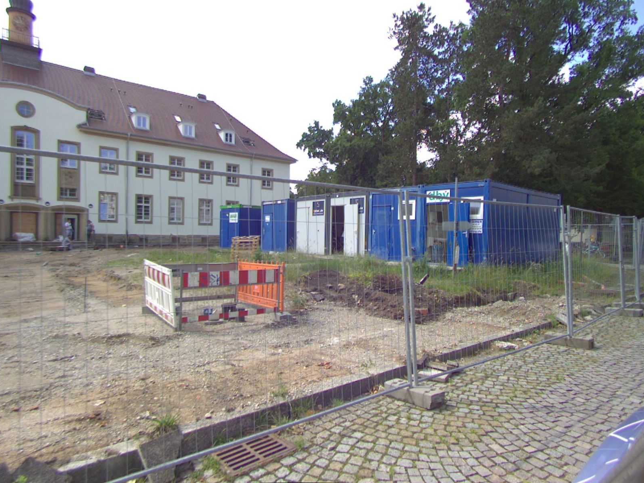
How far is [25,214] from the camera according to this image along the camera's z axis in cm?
3010

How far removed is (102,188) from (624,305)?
35238 millimetres

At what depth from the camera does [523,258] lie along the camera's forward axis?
14.2 m

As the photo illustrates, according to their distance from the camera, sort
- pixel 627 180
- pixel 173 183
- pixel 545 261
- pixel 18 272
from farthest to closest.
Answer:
pixel 627 180 > pixel 173 183 > pixel 18 272 > pixel 545 261

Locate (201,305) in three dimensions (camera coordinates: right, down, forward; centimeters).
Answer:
(-285, 145, 931)

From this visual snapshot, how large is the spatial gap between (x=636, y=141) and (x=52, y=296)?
48.4 metres

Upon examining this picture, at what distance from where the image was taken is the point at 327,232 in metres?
18.0

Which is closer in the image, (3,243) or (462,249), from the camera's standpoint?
(462,249)

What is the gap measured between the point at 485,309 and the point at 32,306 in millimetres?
10595

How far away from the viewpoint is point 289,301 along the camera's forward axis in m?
9.98

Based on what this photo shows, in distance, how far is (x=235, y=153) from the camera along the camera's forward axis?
40.8m

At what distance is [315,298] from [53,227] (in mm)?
30282

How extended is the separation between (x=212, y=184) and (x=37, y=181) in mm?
14667

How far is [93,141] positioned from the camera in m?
32.4

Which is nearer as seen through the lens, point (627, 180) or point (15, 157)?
point (15, 157)

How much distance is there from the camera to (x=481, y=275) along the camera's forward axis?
1135 centimetres

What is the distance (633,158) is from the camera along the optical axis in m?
39.8

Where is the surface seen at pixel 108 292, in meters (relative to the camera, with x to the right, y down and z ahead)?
(-6.53, 1.52, 11.95)

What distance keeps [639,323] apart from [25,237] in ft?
115

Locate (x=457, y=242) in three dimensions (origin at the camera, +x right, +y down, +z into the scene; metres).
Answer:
(4.36, 0.04, 13.19)

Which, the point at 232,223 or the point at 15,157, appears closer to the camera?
the point at 232,223

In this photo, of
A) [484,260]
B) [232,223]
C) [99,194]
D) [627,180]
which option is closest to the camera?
[484,260]

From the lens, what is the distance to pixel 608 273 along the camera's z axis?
14.3 metres
